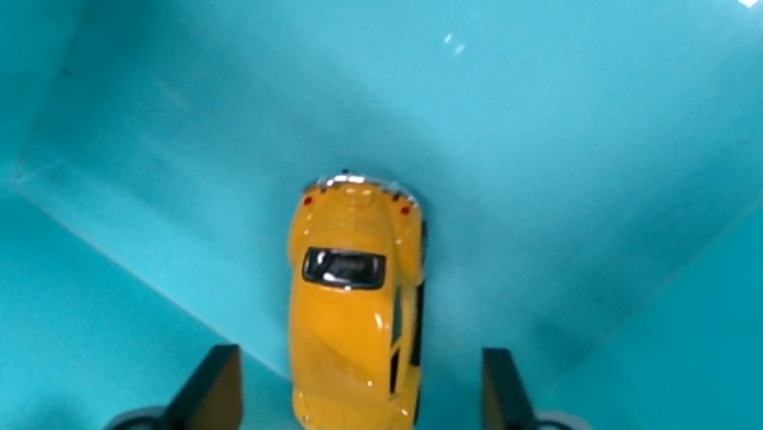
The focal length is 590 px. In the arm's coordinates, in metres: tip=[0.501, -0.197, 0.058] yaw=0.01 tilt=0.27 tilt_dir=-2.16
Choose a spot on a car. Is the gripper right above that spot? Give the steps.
Car: pixel (356, 312)
Where the gripper would land: (384, 310)
Gap right in the image: about -0.009 m
Gap up in the image: about -0.001 m
Image right, in the arm's axes = (cos(yaw), sin(yaw)) = (cos(0.01), sin(0.01)) = (1.000, 0.010)
Image up, in the arm's axes = (-sin(yaw), cos(yaw)) = (-0.010, 1.000)
Move = gap right * image right + gap up * image up = -0.009 * (1.000, 0.010) + (-0.001) * (-0.010, 1.000) = (-0.009, -0.001) m
Target = tip + move = (0.501, -0.197) + (-0.009, -0.001) = (0.492, -0.198) m
Length of the move = sqrt((-0.009)^2 + (-0.001)^2) = 0.009 m
Lined up (within 0.02 m)? 0.009 < 0.02, so yes
